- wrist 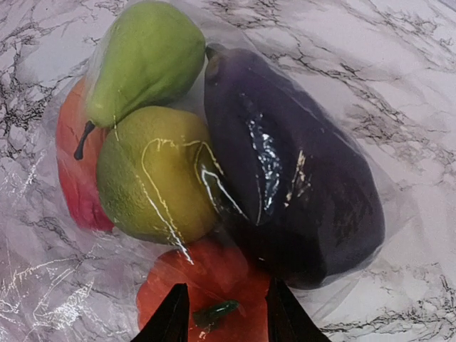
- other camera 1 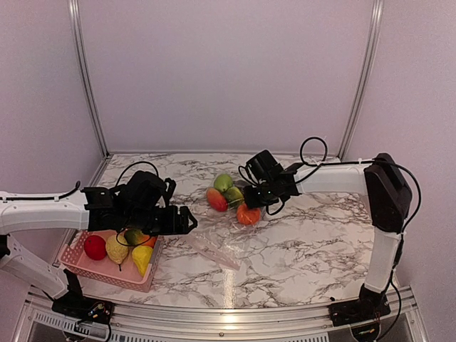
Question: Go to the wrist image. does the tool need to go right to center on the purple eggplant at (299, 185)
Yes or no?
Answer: Yes

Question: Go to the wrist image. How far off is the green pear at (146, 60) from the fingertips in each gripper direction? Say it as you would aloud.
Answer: Two inches left, three inches up, two inches forward

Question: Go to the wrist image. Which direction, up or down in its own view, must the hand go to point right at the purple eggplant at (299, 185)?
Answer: Up

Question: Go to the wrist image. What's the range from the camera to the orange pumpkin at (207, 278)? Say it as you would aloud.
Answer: Four inches

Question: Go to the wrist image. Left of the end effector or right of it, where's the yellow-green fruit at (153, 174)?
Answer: Left

